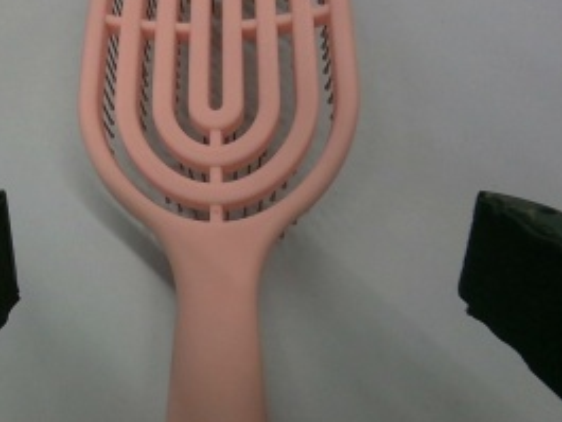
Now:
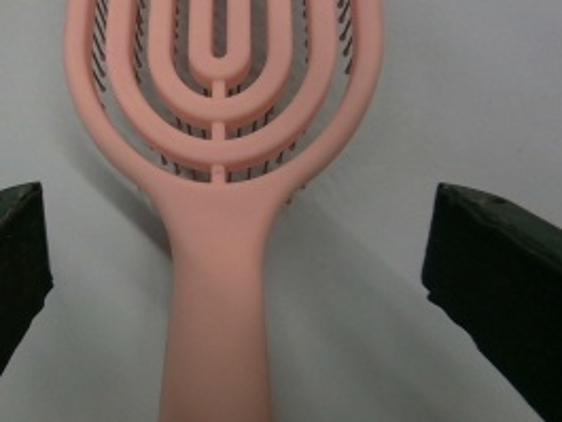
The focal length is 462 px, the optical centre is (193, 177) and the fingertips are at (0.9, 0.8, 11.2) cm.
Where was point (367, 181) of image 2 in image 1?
[355, 216]
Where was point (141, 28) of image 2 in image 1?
[146, 81]
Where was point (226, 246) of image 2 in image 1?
[224, 278]
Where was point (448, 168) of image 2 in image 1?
[431, 204]
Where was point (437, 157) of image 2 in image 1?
[421, 194]
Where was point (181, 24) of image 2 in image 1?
[182, 77]
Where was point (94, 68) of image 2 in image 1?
[104, 118]
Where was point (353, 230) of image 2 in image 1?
[344, 261]
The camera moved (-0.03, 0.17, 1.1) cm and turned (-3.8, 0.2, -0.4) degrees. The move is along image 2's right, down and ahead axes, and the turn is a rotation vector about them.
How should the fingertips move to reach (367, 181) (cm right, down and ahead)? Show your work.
Same point in image 1: (355, 216)
Lens distortion: small
With the camera's turn undone = (355, 216) rotated by (3.8, -0.2, 0.4) degrees = (352, 186)
Parallax in x = 352 - 367 = -15 px
Pixels from centre = 352 - 193 = 159 px
Depth = (focal length * move right - pixels from centre * move ahead) / parallax = (462 * (-0.03) - 159 * 1.1) / (-15) = (-13.86 - 174.9) / (-15) = -188.76 / (-15) = 12.6 cm
Right of the camera = (x - centre x) * depth / focal length = (367 - 193) * 12.6 / 462 = 4.7 cm
Down from the camera = (y - centre y) * depth / focal length = (181 - 177) * 12.6 / 462 = 0.1 cm
From the fingertips = (right, down, depth) - fingertips = (4.7, 0.1, 12.6) - (0.9, 0.8, 11.2) = (3.8, -0.7, 1.4) cm
Between the fingers? no
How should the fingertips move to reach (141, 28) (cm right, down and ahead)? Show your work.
Same point in image 1: (146, 81)
Lens distortion: small
With the camera's turn undone = (146, 81) rotated by (3.8, -0.2, 0.4) degrees = (144, 48)
Parallax in y = 48 - 28 = 20 px
Pixels from centre = 48 - 177 = -129 px
Depth = (focal length * move down - pixels from centre * move ahead) / parallax = (462 * 0.17 - (-129) * 1.1) / 20 = (78.54 - (-141.9)) / 20 = 220.44 / 20 = 11.0 cm
Right of the camera = (x - centre x) * depth / focal length = (141 - 193) * 11.0 / 462 = -1.2 cm
Down from the camera = (y - centre y) * depth / focal length = (28 - 177) * 11.0 / 462 = -3.5 cm
From the fingertips = (right, down, depth) - fingertips = (-1.2, -3.5, 11.0) - (0.9, 0.8, 11.2) = (-2.1, -4.3, -0.2) cm
Between the fingers? no
